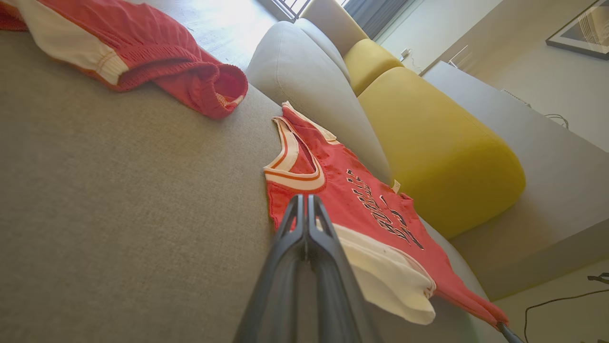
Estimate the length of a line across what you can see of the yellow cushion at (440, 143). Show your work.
Real size ≈ 34.8 cm
Opposite edges: (397, 179), (474, 117)
Apparent size = √((474 - 397)² + (179 - 117)²) = 99 px
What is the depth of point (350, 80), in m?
1.730
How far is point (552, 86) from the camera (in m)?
1.121
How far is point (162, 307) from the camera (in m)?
0.130
